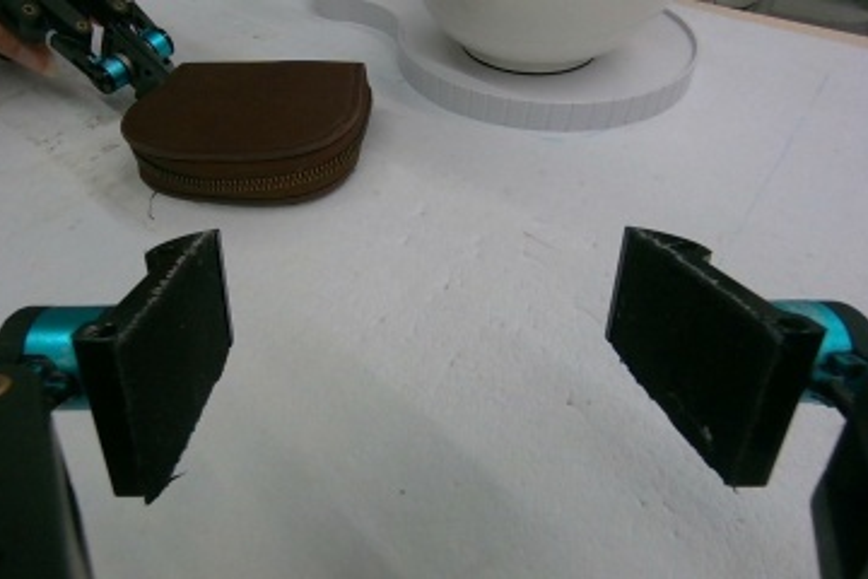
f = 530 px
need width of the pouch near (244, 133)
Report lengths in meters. 0.103 m
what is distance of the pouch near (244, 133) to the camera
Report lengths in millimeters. 215 mm
